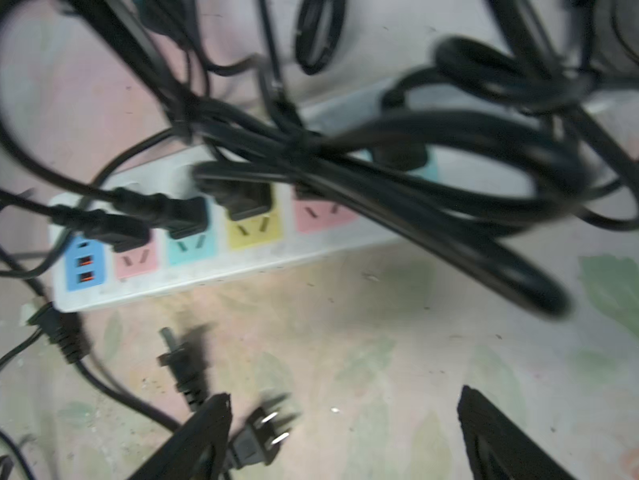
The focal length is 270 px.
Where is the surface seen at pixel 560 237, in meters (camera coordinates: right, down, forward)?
(0.131, -0.001, 0.137)

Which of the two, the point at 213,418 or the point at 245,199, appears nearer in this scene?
the point at 213,418

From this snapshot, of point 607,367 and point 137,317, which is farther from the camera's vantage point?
point 137,317

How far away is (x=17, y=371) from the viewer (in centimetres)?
25.0

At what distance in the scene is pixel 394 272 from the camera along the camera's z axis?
0.161m

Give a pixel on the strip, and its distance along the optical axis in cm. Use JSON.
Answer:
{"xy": [249, 262], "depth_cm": 15.3}

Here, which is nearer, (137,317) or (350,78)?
(350,78)

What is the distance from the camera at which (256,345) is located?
0.183m

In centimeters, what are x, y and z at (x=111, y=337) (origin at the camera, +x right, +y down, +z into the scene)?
(-16.4, 7.2, 22.2)

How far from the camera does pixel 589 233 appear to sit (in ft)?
0.438

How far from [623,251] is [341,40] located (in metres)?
0.201

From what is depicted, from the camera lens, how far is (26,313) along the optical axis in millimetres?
253

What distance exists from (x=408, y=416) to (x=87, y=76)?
36.6 centimetres

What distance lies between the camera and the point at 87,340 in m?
0.229

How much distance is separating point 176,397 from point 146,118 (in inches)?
8.07

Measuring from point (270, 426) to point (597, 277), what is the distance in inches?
8.00

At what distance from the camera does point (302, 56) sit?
0.176 m

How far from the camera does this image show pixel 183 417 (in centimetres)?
19.5
